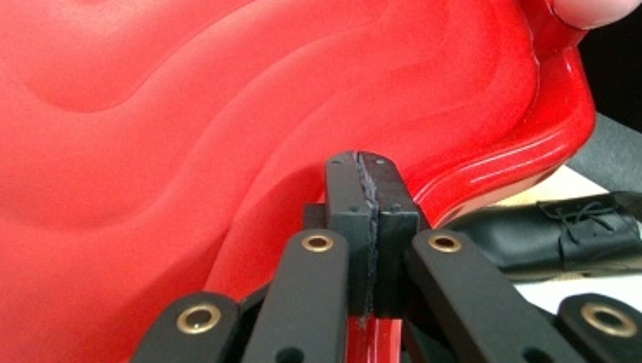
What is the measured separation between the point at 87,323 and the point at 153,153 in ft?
0.136

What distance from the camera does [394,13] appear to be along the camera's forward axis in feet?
0.448

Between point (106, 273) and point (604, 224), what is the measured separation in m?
0.445

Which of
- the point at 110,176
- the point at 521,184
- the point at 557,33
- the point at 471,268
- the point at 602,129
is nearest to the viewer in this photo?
the point at 471,268

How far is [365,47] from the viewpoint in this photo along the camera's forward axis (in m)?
0.128

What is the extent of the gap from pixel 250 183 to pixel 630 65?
1390 mm

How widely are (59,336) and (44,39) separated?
0.067 m

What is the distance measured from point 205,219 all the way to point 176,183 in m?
0.012

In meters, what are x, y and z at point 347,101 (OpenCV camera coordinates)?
(0.009, -0.026, 0.123)

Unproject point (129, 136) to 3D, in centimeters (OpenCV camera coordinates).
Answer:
(-4.7, -1.1, 9.2)

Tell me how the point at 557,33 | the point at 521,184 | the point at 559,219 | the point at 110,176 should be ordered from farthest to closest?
the point at 559,219
the point at 557,33
the point at 521,184
the point at 110,176

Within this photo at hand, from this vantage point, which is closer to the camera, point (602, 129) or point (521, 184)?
point (521, 184)

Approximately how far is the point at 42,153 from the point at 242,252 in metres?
0.051

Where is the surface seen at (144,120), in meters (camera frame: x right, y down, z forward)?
(-0.044, -0.015, 0.094)

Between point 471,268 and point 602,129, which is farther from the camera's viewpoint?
point 602,129

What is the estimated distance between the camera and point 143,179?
0.093m

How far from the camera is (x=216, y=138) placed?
10.2 cm

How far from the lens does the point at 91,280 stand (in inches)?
3.34

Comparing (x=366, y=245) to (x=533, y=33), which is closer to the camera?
(x=366, y=245)

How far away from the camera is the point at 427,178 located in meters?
0.117

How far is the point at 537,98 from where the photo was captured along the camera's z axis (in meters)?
0.159

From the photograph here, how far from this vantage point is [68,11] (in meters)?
0.088

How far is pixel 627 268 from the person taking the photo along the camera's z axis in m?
0.410
